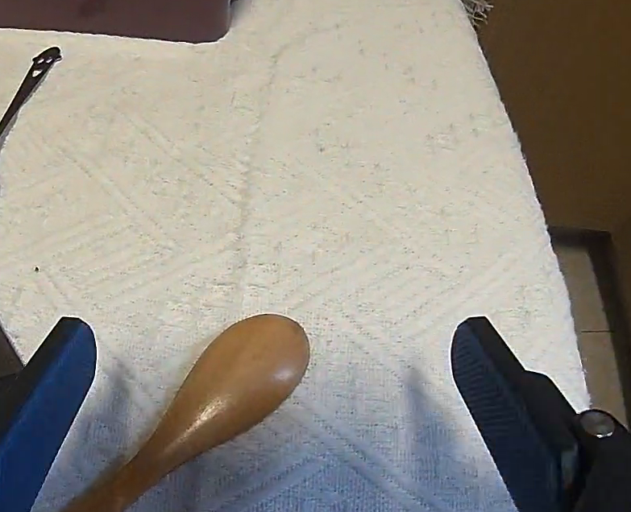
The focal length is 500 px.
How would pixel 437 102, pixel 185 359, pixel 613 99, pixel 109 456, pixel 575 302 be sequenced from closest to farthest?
pixel 109 456
pixel 185 359
pixel 437 102
pixel 613 99
pixel 575 302

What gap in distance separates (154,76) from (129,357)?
15.0cm

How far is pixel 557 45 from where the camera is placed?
1.610ft

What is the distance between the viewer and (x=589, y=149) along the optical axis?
2.044ft

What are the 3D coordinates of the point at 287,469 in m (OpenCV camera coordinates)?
(-0.007, 0.066, 0.142)

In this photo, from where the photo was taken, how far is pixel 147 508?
128 mm

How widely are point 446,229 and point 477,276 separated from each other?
0.024 meters

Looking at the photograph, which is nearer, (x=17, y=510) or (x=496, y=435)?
(x=17, y=510)

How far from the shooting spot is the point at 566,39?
0.483 metres

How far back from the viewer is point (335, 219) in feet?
0.647

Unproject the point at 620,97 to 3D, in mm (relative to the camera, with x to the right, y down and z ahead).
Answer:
(408, -192, 541)

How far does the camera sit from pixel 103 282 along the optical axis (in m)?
0.167

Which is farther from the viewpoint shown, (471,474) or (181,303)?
(181,303)

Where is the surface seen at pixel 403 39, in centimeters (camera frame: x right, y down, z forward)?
(5.6, -13.0, 27.9)

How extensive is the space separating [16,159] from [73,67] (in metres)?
0.071

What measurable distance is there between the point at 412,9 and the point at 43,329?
0.294 meters

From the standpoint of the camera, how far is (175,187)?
0.642 feet

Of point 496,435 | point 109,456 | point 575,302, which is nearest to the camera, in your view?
point 496,435

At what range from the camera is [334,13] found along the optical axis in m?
0.287

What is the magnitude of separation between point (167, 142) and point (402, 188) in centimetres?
10.5

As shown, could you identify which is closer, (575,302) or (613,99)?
(613,99)

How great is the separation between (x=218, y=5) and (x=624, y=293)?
824 millimetres

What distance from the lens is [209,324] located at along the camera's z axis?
0.544ft
